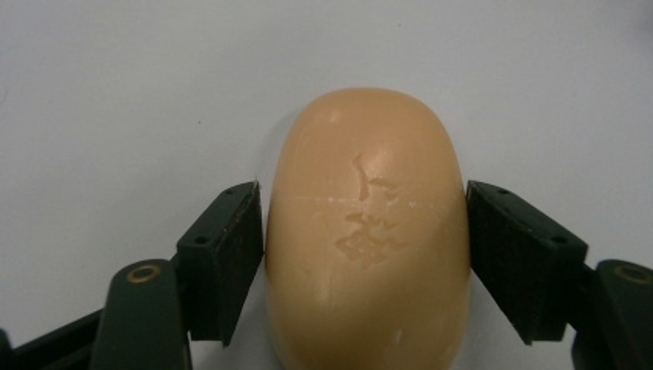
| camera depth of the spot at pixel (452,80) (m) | 0.133 |
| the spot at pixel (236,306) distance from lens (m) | 0.074 |
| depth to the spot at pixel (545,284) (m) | 0.065 |
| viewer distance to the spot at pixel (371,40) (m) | 0.140 |
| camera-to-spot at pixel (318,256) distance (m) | 0.074 |
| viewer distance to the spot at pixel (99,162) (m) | 0.122 |
